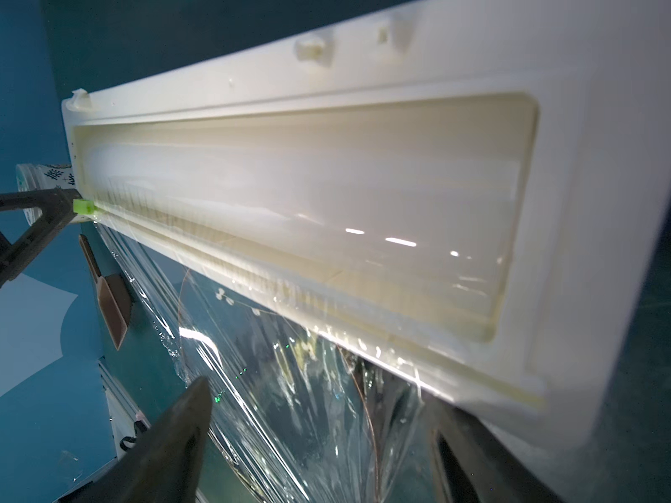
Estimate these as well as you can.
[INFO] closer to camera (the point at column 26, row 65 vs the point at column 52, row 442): the point at column 26, row 65
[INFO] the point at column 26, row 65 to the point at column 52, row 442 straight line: 72 cm
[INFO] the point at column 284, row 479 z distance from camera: 27 cm
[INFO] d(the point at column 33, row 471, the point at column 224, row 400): 67 cm
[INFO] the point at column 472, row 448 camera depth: 7 cm
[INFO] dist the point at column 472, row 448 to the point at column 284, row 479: 27 cm
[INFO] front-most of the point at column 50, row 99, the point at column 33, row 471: the point at column 50, row 99
